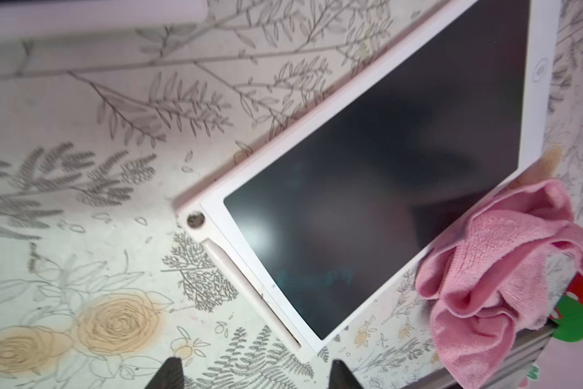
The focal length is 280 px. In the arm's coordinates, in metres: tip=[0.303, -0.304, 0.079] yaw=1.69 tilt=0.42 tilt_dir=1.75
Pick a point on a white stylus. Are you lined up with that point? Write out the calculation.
White stylus: pixel (217, 253)
Going straight down, the gripper lands at: (213, 261)
Offset right in the picture ≈ 0.002 m
Offset up in the picture ≈ 0.004 m
Picture right, in the arm's axes = (cos(yaw), sin(yaw)) = (cos(1.69), sin(1.69)) = (-0.119, 0.993)
Picture up, in the arm's axes = (-sin(yaw), cos(yaw)) = (-0.993, -0.119)
Move = offset right · picture right + offset up · picture up = 0.002 · (-0.119, 0.993) + 0.004 · (-0.993, -0.119) = (-0.004, 0.002) m
New position = tip + move = (0.303, -0.304) + (-0.004, 0.002) = (0.299, -0.302) m
Distance to move = √((-0.004)² + 0.002²) = 0.004 m
Lined up (within 0.02 m)? 0.004 < 0.02, so yes
